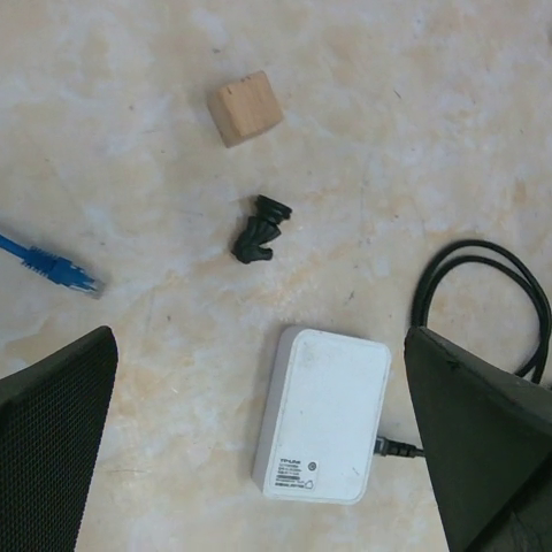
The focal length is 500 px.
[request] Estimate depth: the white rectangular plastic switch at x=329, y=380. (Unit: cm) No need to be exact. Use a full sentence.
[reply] The white rectangular plastic switch at x=329, y=380 lies at roughly 30 cm from the camera.
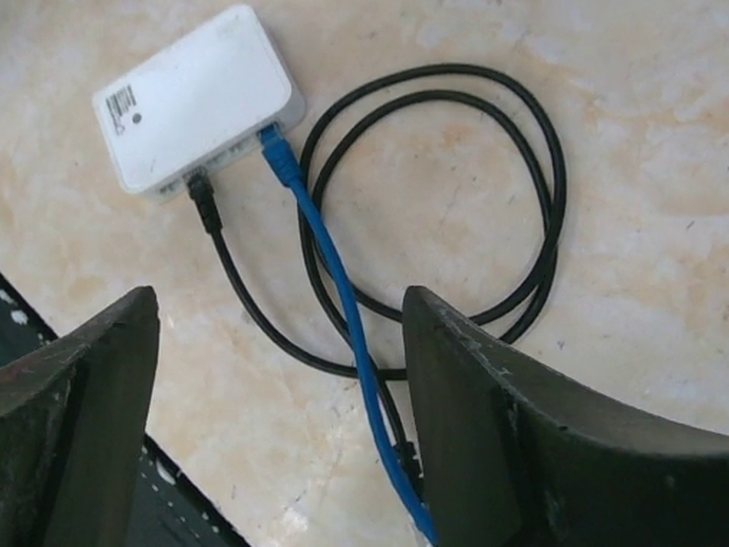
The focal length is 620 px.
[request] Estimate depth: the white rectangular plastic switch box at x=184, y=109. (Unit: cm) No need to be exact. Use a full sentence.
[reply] The white rectangular plastic switch box at x=184, y=109 lies at roughly 32 cm from the camera.
